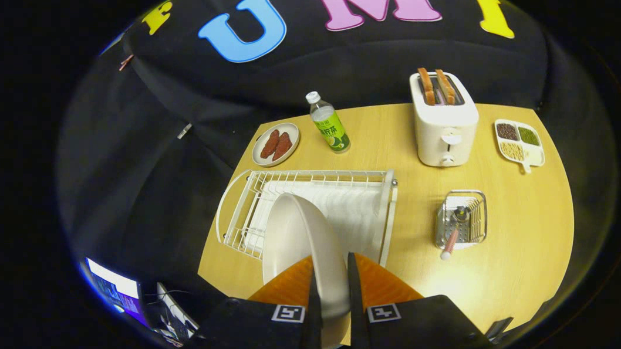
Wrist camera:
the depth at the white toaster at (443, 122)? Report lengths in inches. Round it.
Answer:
Its depth is about 10 inches.
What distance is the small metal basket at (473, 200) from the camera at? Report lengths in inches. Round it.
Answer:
The depth is 9 inches.
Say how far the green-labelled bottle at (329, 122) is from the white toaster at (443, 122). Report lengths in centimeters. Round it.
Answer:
roughly 25 centimeters
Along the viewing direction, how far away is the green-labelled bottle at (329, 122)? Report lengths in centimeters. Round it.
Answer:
43 centimeters from the camera.
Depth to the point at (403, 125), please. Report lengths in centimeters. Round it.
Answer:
About 49 centimeters from the camera.
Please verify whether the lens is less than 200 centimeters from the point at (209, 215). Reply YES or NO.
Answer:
YES
